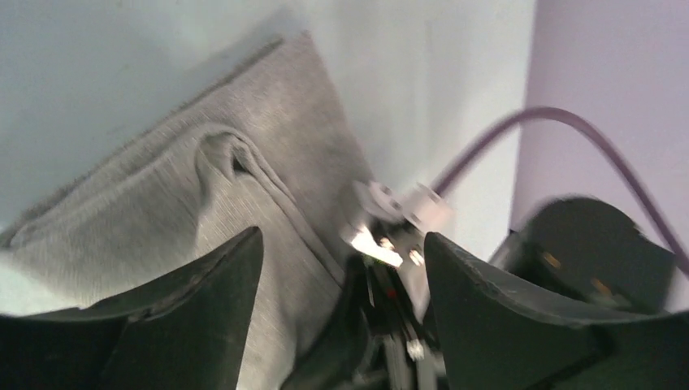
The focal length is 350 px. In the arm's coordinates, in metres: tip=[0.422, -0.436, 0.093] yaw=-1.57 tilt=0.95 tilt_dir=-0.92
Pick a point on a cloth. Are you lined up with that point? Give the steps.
Cloth: pixel (247, 162)
Where the gripper would land, going straight down: (261, 204)
Error right in the picture ≈ -0.008 m
Error up in the picture ≈ 0.025 m
Picture right, in the arm's axes = (cos(yaw), sin(yaw)) = (cos(-1.57), sin(-1.57)) = (0.001, -1.000)
Picture up, in the arm's axes = (-sin(yaw), cos(yaw)) = (1.000, 0.001)
Move = error right * picture right + error up * picture up = -0.008 * (0.001, -1.000) + 0.025 * (1.000, 0.001) = (0.025, 0.008) m
Goal = tip + move = (0.422, -0.436) + (0.025, 0.008) = (0.447, -0.428) m
Length of the move = sqrt(0.025^2 + 0.008^2) = 0.026 m
Lined up (within 0.02 m)? 0.026 >= 0.02, so no
